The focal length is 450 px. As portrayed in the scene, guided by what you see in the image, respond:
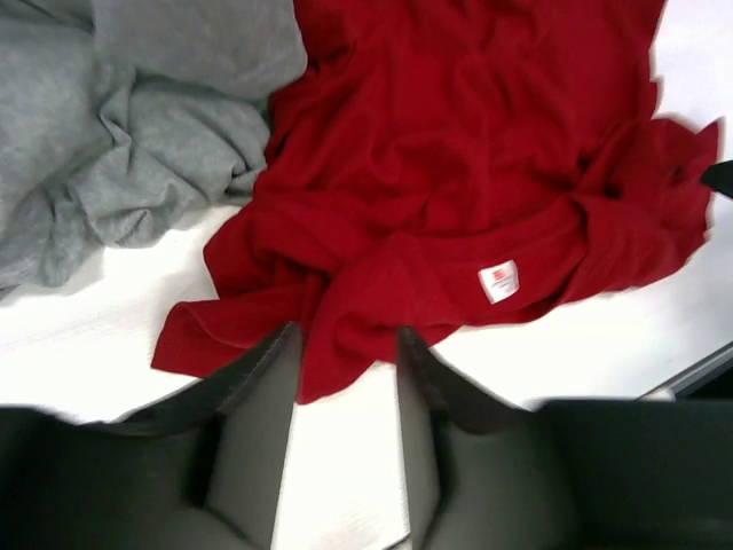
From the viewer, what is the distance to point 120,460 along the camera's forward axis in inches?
1.88

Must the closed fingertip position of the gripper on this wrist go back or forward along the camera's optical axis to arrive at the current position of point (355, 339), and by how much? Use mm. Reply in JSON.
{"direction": "forward", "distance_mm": 90}

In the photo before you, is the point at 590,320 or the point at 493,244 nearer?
the point at 493,244

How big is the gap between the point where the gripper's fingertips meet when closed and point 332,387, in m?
0.10

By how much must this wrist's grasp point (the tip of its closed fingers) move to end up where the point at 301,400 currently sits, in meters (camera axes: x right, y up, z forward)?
(-0.027, -0.047, 0.094)

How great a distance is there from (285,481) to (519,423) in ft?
0.92

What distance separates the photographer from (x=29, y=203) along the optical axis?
0.693 ft

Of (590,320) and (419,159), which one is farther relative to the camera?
(590,320)

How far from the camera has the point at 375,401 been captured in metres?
0.31

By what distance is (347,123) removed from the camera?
11.19 inches

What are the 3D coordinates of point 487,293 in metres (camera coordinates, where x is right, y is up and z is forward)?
(0.085, -0.008, 0.304)

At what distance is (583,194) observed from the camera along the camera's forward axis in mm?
332

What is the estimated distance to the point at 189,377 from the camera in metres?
0.27

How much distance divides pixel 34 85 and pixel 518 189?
309 mm

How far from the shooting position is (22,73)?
19.6 centimetres

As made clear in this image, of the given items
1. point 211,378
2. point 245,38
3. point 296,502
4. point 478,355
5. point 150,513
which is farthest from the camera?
point 478,355

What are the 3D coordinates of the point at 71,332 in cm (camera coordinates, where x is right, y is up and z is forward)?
(-16.4, -2.9, 25.0)

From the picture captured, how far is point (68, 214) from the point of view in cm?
23.4

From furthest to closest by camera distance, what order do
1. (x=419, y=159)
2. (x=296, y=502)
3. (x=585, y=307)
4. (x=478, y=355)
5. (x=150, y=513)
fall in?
1. (x=585, y=307)
2. (x=478, y=355)
3. (x=419, y=159)
4. (x=296, y=502)
5. (x=150, y=513)

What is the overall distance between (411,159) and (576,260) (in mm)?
139

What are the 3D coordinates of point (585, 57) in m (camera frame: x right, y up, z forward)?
(0.195, 0.196, 0.387)

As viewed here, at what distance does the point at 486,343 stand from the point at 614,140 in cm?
19.7

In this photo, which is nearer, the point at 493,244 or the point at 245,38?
the point at 245,38

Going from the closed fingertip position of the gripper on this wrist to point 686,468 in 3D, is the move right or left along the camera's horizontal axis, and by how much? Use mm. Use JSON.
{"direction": "right", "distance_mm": 28}

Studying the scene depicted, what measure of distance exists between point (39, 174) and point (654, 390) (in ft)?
1.58

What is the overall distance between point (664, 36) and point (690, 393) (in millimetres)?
340

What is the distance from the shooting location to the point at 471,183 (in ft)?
1.02
